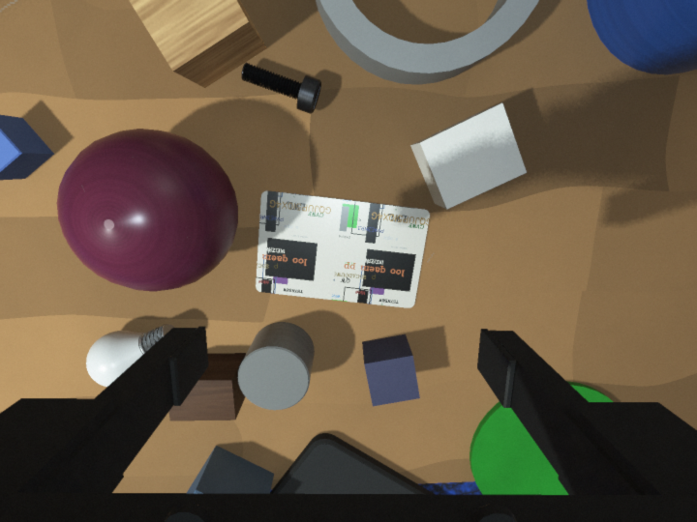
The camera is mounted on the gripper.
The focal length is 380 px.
In the gripper's own coordinates, how far up or down is the bulb located at column 120, row 352 from its approach axis? -> 1.4 inches down
Does the end effector need a leftward or rightward shift to align with the cube located at column 390, row 370? -> right
For alignment with the spot at pixel column 382, row 374, how much vertical motion in the tool frame does the gripper need? -> 1.9 inches down
Q: in the tool frame, how should the end effector translate to align with the block located at column 469, row 157? -> 2.1 inches right / 2.2 inches up
Tell me whether the jaws would still fall short of the block located at column 214, row 391 once pushed 4 inches along their axis. (yes/no) -> no
Which is in closer range of the fingertips, the ball located at column 147, row 210 or the bolt located at column 286, row 86? -> the ball
